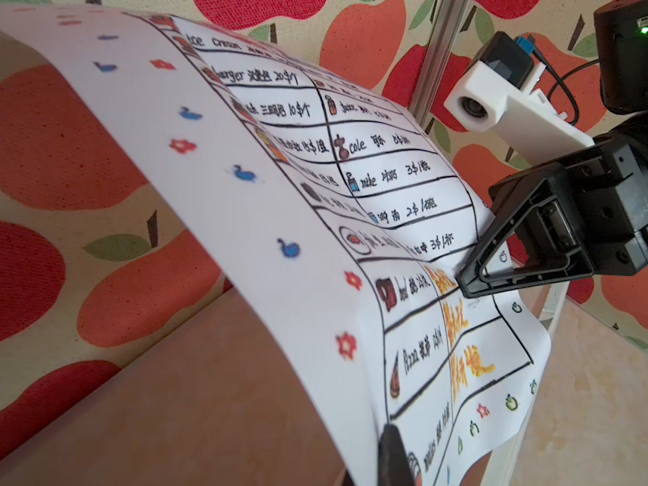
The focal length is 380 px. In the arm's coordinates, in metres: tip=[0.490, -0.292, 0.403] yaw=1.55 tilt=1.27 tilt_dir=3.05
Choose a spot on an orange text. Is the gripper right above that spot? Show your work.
Orange text: pixel (464, 359)
Spot straight below the gripper: (377, 442)
Gap right in the picture ≈ 0.063 m
Gap up in the picture ≈ 0.062 m
Picture right, in the arm's axes = (cos(yaw), sin(yaw)) = (cos(1.55), sin(1.55)) = (0.021, 1.000)
Picture up, in the arm's axes = (-sin(yaw), cos(yaw)) = (-1.000, 0.021)
Move = gap right × picture right + gap up × picture up = 0.063 × (0.021, 1.000) + 0.062 × (-1.000, 0.021) = (-0.061, 0.064) m
Target = tip + move = (0.490, -0.292) + (-0.061, 0.064) = (0.429, -0.228) m
Distance to move = √((-0.061)² + 0.064²) = 0.088 m
Lined up (within 0.02 m)? 0.088 ≥ 0.02, so no
